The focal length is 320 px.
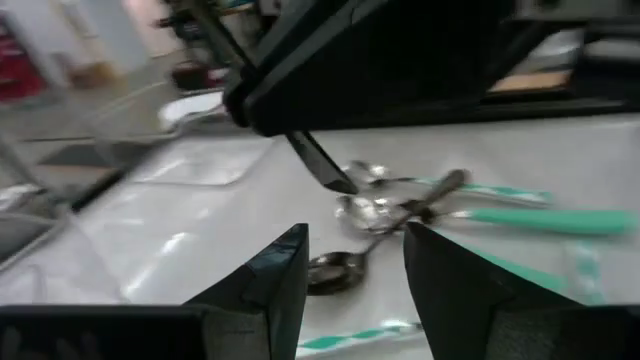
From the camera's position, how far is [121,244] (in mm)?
371

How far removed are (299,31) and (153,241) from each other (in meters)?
0.343

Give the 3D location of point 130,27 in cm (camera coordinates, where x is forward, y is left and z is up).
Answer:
(456.5, 273.7, 220.5)

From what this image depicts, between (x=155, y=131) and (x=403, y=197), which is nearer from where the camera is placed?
(x=403, y=197)

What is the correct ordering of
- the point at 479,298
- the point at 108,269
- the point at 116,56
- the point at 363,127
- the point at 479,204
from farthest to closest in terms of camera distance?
the point at 116,56 > the point at 363,127 > the point at 108,269 > the point at 479,204 > the point at 479,298

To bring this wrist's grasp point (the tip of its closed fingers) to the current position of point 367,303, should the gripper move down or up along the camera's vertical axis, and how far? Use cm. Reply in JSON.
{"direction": "down", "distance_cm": 7.1}

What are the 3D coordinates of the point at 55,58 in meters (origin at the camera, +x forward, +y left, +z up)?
(4.187, 3.491, 1.618)

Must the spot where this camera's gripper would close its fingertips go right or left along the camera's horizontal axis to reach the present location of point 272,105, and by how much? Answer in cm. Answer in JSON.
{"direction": "left", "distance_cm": 2.4}

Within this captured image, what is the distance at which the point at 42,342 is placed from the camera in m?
0.037

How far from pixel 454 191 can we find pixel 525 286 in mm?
269

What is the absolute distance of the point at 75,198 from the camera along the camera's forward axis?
459mm

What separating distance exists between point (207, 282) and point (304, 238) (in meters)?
0.238

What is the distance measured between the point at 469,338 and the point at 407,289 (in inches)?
7.38

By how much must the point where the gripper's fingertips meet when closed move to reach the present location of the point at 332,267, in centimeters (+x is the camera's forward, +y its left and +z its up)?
(14.2, 0.3, -4.7)

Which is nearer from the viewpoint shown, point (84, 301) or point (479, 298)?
point (479, 298)

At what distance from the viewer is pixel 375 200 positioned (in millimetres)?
323

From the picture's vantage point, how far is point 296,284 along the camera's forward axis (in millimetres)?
82

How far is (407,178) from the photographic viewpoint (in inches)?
13.73

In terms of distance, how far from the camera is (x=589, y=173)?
0.303 meters

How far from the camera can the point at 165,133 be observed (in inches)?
23.74

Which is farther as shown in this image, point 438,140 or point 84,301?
point 438,140

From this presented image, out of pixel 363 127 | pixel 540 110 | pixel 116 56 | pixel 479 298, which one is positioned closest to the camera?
pixel 479 298

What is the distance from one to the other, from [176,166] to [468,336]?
518mm

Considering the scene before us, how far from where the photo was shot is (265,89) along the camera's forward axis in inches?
3.37

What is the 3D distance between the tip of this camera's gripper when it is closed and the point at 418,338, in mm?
142

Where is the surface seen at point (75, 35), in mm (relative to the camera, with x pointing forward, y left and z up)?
(4230, 3263, 1938)

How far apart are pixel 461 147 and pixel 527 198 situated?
0.122 meters
